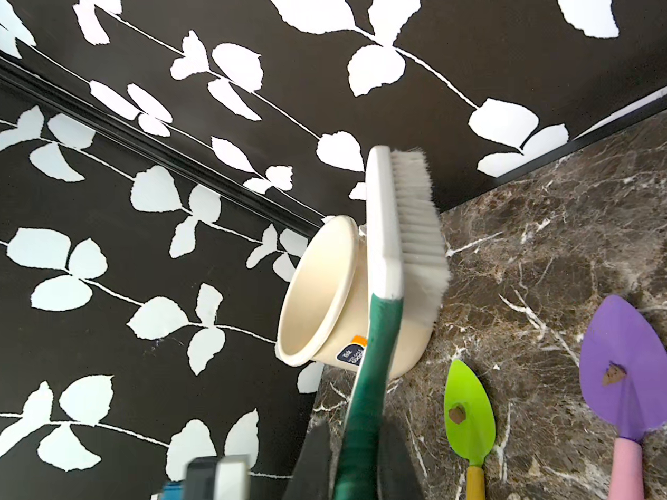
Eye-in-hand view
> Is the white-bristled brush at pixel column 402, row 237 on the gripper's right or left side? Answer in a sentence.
The lateral correction needed for the white-bristled brush at pixel column 402, row 237 is to the right.
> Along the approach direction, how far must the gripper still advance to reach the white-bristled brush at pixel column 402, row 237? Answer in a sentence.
The axial distance from the jaws to the white-bristled brush at pixel column 402, row 237 is 5 centimeters.
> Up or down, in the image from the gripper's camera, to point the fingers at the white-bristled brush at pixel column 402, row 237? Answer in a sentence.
To line up on the white-bristled brush at pixel column 402, row 237, the camera view shows the gripper should go up.
